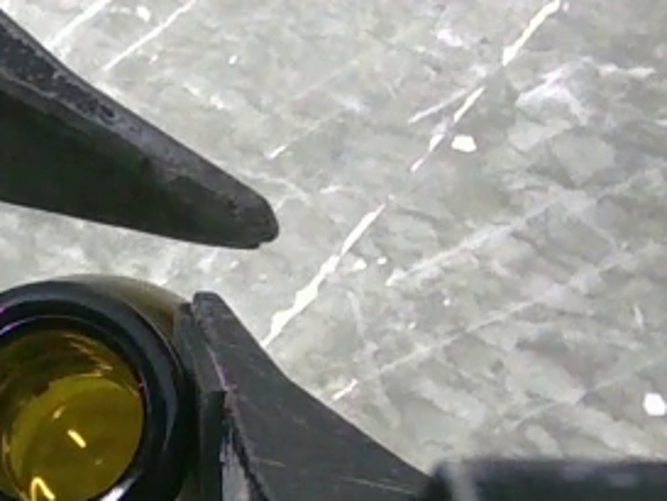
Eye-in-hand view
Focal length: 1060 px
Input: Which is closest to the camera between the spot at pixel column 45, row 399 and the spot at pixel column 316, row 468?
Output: spot at pixel column 316, row 468
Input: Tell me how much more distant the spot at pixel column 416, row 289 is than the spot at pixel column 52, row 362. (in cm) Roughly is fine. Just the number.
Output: 30
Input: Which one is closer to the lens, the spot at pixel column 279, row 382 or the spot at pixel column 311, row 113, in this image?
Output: spot at pixel column 279, row 382
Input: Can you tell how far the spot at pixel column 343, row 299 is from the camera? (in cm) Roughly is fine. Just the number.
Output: 42
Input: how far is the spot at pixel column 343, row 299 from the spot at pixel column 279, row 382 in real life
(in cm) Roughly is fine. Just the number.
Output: 31
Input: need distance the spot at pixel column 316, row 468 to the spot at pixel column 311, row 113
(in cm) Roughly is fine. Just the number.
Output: 36
